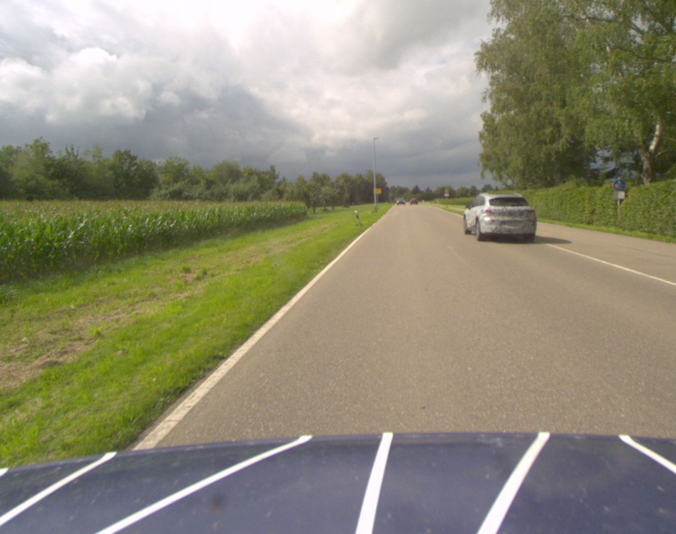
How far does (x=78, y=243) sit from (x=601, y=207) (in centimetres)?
2283

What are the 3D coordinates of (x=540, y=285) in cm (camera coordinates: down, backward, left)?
(33, -818, -375)

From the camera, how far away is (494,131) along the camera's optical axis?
139 ft

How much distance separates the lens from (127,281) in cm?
1186

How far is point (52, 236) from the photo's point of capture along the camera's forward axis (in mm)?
12535

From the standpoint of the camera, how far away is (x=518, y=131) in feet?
113

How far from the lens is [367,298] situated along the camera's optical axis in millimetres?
7890

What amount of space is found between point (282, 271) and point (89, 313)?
409 centimetres

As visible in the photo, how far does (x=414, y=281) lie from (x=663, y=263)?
258 inches

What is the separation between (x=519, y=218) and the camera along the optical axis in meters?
12.5

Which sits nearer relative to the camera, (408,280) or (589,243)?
(408,280)

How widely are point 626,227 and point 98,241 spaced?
20.9m

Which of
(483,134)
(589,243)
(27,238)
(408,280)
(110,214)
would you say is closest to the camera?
(408,280)

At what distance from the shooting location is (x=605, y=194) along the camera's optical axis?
72.0 ft

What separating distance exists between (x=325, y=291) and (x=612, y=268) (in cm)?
650

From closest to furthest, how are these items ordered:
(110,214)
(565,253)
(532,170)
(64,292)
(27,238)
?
1. (64,292)
2. (27,238)
3. (565,253)
4. (110,214)
5. (532,170)

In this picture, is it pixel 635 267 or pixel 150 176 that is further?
pixel 150 176

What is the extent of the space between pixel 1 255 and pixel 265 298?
260 inches

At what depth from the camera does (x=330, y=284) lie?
30.7ft

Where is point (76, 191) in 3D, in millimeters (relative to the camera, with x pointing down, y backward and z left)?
(-10714, -66962, 35035)

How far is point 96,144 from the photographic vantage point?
6869 centimetres

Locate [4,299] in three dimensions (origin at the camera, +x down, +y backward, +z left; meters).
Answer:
(0.51, -9.37, 5.98)

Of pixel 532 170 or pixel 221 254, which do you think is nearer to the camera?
pixel 221 254
